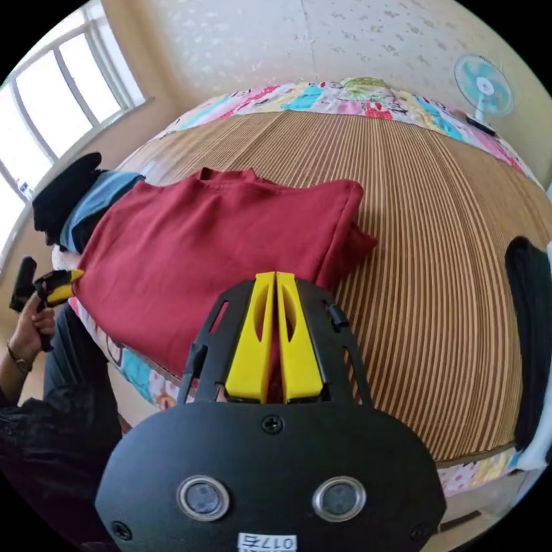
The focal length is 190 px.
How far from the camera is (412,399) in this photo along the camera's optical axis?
0.12m

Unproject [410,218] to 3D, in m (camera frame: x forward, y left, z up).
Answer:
(0.220, -0.190, 0.082)

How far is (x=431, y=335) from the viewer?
14.7cm

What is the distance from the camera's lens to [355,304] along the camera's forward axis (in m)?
0.18

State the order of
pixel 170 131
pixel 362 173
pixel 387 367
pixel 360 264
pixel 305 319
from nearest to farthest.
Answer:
1. pixel 305 319
2. pixel 387 367
3. pixel 360 264
4. pixel 362 173
5. pixel 170 131

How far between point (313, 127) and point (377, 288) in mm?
473

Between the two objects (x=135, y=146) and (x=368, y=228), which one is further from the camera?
(x=135, y=146)

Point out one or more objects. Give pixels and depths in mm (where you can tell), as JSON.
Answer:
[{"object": "red long sleeve", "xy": [219, 247]}, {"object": "bamboo mat", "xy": [432, 234], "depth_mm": 202}, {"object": "fan", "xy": [485, 84]}]

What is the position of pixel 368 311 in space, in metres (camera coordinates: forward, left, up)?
(0.173, -0.093, -0.035)

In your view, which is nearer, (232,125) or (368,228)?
(368,228)

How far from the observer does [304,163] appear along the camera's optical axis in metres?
0.32

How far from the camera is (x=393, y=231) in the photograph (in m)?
0.21

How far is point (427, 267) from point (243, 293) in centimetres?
21.5

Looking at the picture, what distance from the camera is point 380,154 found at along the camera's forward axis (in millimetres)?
307

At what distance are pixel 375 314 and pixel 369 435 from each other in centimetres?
15.0

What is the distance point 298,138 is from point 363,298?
41.1 centimetres

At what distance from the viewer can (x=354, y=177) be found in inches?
10.99

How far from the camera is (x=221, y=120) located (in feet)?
2.00
